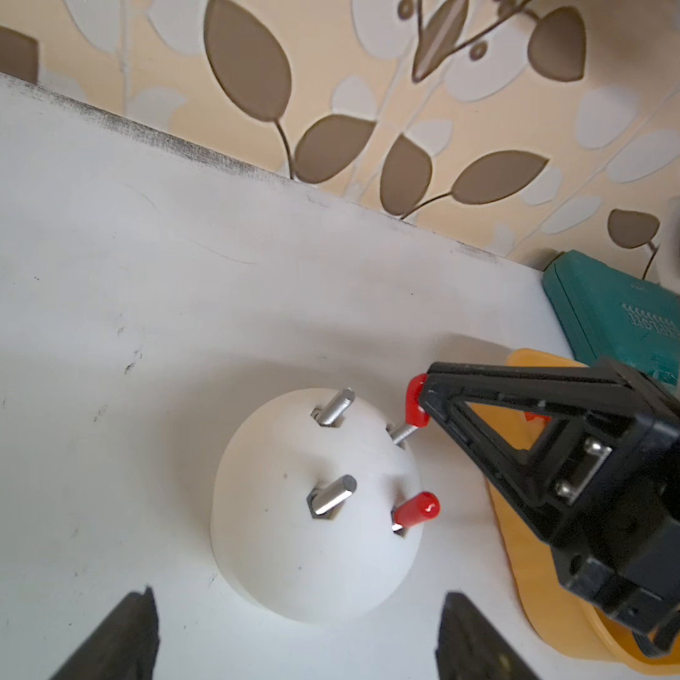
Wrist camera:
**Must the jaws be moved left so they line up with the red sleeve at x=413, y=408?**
no

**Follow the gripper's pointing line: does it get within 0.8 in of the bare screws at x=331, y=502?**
no

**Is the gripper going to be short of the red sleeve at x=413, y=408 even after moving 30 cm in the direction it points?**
no

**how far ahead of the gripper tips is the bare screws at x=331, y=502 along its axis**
The bare screws at x=331, y=502: 3.0 in.

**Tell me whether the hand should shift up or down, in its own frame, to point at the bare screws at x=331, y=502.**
It's down in the gripper's frame.

